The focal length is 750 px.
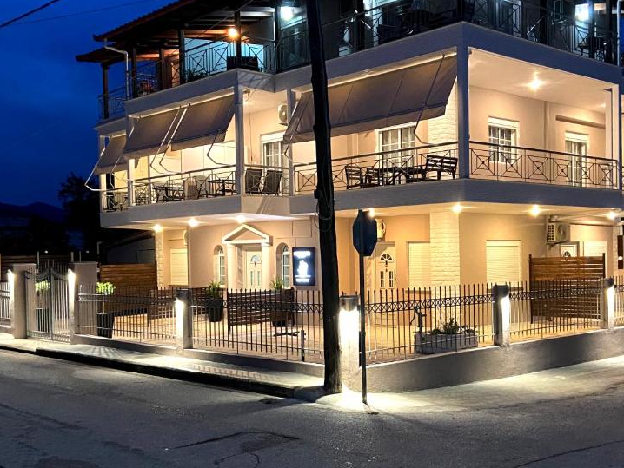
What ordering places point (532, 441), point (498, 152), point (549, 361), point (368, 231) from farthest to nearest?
point (498, 152) → point (549, 361) → point (368, 231) → point (532, 441)

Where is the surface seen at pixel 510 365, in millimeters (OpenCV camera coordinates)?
(3697, 2441, 13896)

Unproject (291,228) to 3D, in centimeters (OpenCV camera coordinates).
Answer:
(-60, -16, 2204)

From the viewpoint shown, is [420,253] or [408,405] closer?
[408,405]

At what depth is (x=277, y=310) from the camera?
16705 mm

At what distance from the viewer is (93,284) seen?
60.3 ft

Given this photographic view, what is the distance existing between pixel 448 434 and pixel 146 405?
4490 millimetres

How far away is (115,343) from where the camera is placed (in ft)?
55.5

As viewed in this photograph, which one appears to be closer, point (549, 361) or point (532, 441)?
point (532, 441)

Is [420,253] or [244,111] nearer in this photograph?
[420,253]

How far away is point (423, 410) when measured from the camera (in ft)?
35.5

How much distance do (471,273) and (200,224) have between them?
990 cm

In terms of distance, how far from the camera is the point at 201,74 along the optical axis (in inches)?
909

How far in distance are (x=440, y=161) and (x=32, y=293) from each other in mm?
11197

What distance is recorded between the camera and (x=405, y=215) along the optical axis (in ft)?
64.8

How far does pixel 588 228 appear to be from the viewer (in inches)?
895

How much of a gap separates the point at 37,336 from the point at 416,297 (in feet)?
32.2

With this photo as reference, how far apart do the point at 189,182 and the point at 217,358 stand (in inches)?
412

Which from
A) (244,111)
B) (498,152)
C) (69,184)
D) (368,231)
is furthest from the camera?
(69,184)

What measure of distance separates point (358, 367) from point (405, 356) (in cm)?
120

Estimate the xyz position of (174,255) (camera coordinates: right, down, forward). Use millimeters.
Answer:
(-4949, 777, 27101)

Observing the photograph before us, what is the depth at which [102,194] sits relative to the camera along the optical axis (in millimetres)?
28179

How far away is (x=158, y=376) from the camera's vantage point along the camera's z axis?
14.0 meters
